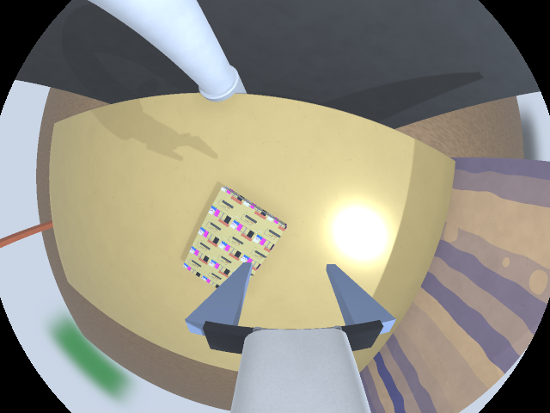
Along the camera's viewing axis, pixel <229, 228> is 35.2 centimeters out.
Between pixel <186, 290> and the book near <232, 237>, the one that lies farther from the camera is pixel <186, 290>.
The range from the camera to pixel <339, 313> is 41.5 centimeters.
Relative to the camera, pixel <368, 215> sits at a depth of 36.2 centimeters.
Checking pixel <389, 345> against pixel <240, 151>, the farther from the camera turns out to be pixel <389, 345>.
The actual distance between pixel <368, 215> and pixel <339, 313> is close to 28.1 centimeters.
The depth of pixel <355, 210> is 36.1 centimeters.
